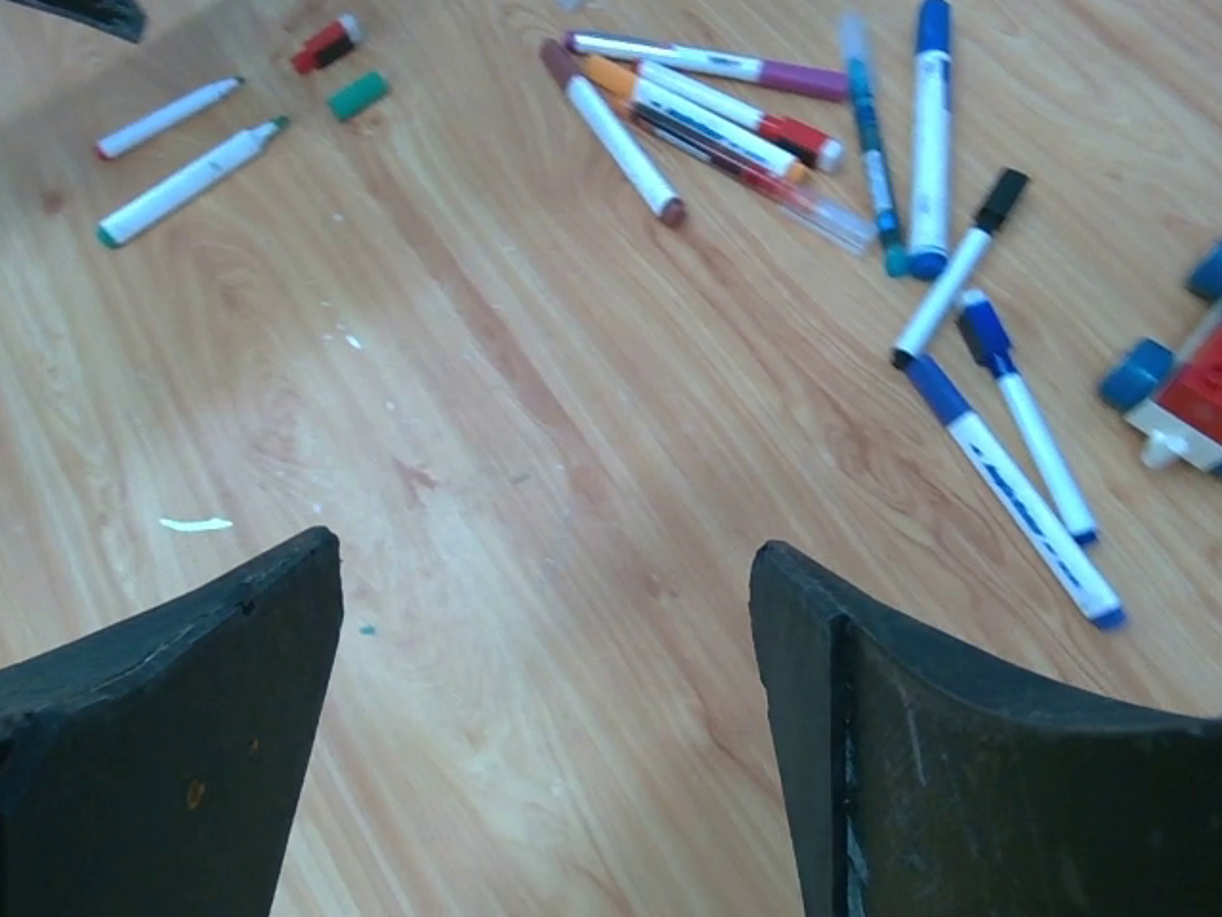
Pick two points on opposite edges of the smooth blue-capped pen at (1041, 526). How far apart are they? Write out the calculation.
Actual size ≈ 12.3 cm
Edge pixels: (917, 358), (1116, 627)
Size in the image = sqrt((1116 - 917)^2 + (627 - 358)^2) = 335 px
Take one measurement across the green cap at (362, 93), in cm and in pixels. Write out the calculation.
Actual size ≈ 3.1 cm
Edge pixels: (332, 112), (384, 80)
Size in the image = sqrt((384 - 332)^2 + (112 - 80)^2) = 61 px
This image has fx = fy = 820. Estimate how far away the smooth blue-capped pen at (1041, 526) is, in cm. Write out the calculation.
Distance from the camera = focal length * actual size / size in the image = 820 * 12.3 / 335 = 30.1 cm
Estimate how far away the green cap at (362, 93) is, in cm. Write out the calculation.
Distance from the camera = focal length * actual size / size in the image = 820 * 3.1 / 61 = 41.7 cm
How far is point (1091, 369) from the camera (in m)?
0.33
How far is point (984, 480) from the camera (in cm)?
32.3
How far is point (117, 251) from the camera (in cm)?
41.3
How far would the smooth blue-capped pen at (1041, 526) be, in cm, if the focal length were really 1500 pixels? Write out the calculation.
Distance from the camera = focal length * actual size / size in the image = 1500 * 12.3 / 335 = 55.1 cm
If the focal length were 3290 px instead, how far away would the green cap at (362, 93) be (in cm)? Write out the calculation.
Distance from the camera = focal length * actual size / size in the image = 3290 * 3.1 / 61 = 167.2 cm
